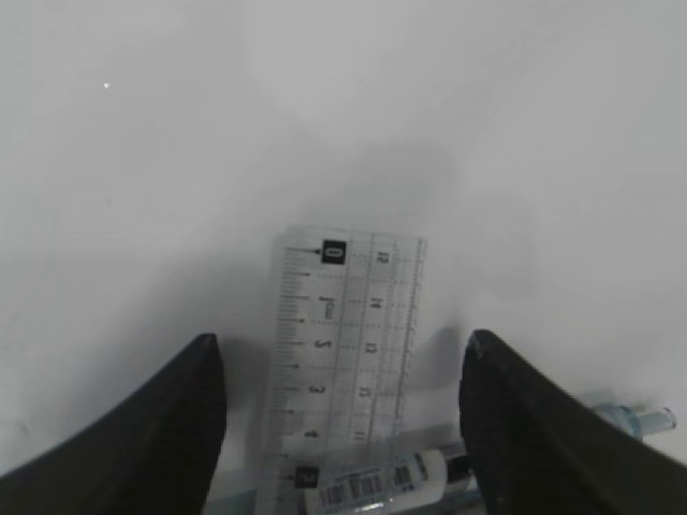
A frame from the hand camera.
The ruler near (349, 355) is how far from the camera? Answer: 12.3 cm.
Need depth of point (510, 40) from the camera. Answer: 12.3 cm.
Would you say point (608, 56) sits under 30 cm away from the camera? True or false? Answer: True.
